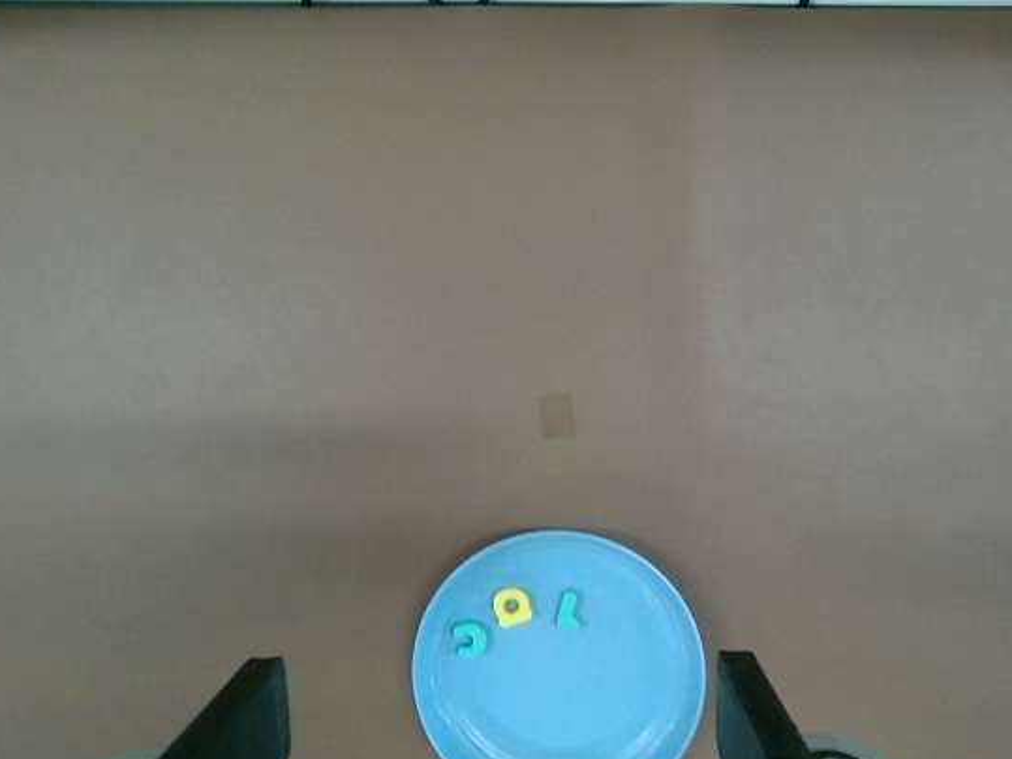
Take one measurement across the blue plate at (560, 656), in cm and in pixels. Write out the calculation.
Physical size: about 19.8 cm
Opposite edges: (414, 674), (705, 674)
Size in pixels = 705 - 414 = 291 px
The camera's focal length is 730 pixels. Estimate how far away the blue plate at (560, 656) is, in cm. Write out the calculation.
Depth = focal length * physical size / size in pixels = 730 * 19.8 / 291 = 49.7 cm
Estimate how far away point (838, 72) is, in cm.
49.3
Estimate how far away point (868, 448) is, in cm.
50.0
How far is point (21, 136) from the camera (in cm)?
51.9
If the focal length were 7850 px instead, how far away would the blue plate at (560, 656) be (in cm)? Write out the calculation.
Depth = focal length * physical size / size in pixels = 7850 * 19.8 / 291 = 534.1 cm
